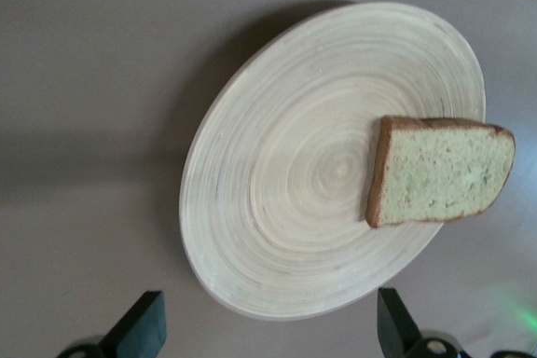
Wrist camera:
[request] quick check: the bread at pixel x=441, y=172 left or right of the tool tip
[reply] right
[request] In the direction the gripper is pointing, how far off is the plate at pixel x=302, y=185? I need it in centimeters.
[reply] 15.6
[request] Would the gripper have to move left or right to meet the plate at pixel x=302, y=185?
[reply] right
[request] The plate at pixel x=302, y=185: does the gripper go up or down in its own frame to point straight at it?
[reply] up
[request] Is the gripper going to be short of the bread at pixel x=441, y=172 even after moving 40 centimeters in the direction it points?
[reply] No
